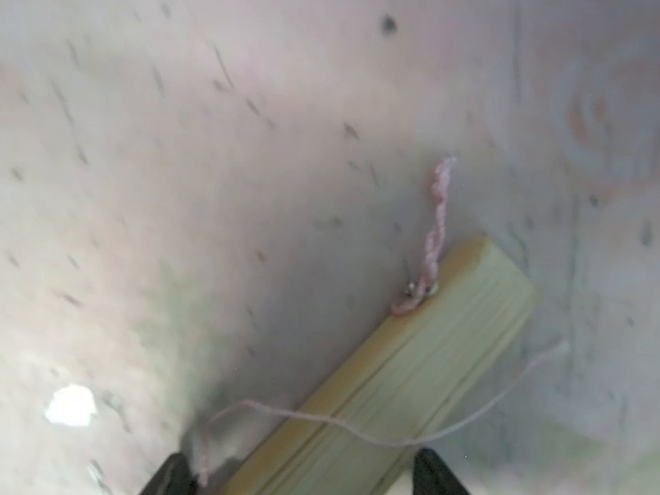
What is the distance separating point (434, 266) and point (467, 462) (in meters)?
0.05

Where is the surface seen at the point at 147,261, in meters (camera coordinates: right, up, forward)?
(-0.041, -0.003, 0.083)

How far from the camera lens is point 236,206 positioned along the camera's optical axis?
8.4cm

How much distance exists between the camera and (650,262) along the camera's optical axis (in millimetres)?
99

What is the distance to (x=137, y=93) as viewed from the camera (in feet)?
0.25

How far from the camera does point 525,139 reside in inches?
3.50

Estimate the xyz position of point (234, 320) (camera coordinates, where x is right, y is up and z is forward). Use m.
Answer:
(-0.023, -0.016, 0.088)

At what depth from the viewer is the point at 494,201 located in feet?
0.30

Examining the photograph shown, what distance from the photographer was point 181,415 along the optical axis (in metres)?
0.09

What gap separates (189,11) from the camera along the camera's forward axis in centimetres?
7.4

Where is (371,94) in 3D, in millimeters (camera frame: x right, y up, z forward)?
(8, 30, 83)

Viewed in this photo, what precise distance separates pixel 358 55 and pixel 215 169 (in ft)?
0.12

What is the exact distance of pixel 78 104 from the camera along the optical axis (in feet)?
0.24

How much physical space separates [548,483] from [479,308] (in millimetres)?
53

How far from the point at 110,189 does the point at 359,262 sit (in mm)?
57

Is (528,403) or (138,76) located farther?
(528,403)

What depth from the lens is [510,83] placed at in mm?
86

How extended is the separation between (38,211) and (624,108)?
0.13 m

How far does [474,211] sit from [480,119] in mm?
19

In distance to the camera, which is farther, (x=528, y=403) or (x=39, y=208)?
(x=528, y=403)
